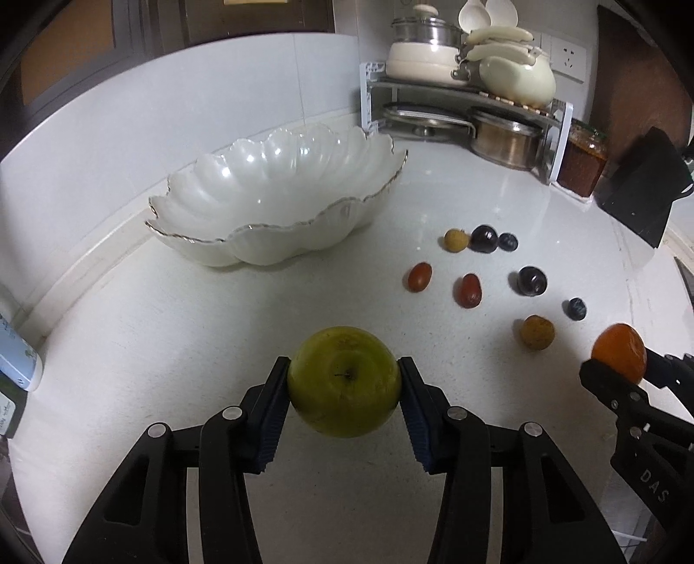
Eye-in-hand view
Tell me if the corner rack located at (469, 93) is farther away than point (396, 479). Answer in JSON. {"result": true}
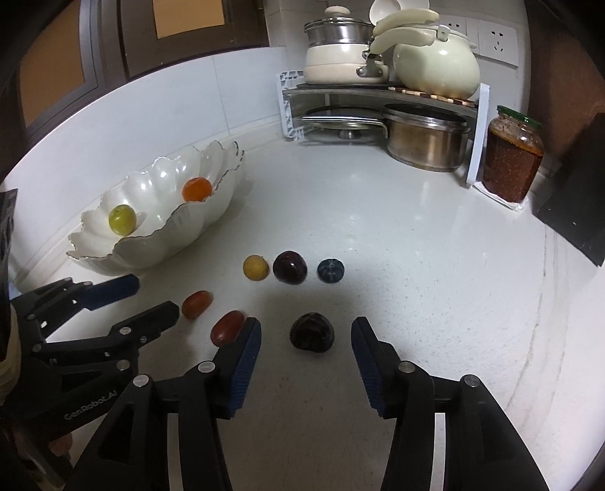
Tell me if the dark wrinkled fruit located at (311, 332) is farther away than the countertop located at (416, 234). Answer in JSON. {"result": false}
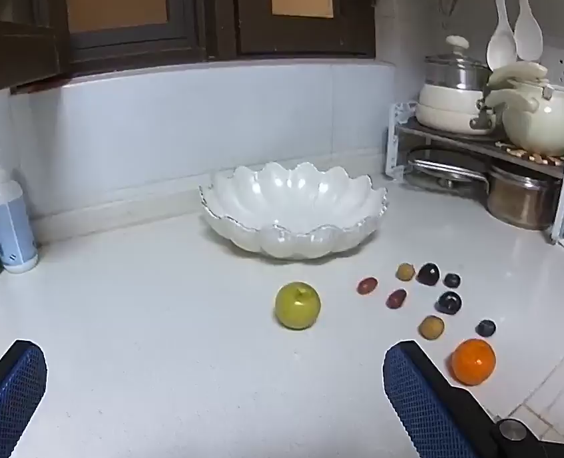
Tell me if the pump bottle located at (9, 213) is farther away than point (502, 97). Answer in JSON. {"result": false}
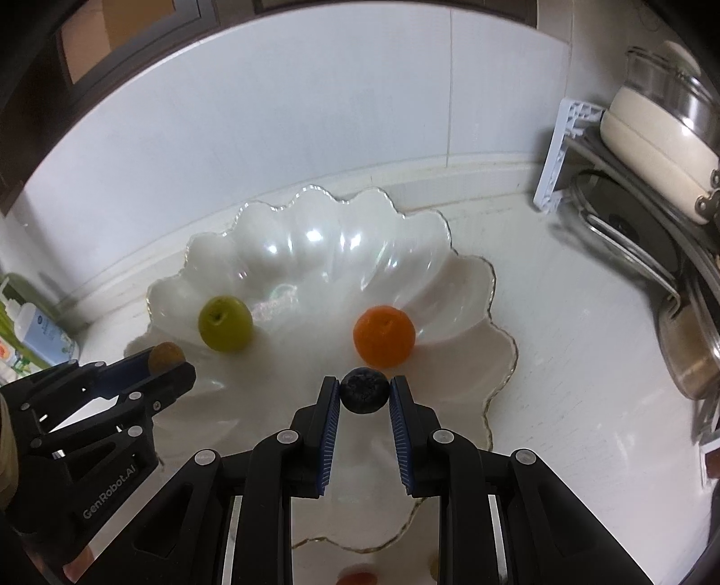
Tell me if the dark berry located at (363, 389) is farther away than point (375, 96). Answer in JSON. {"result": false}
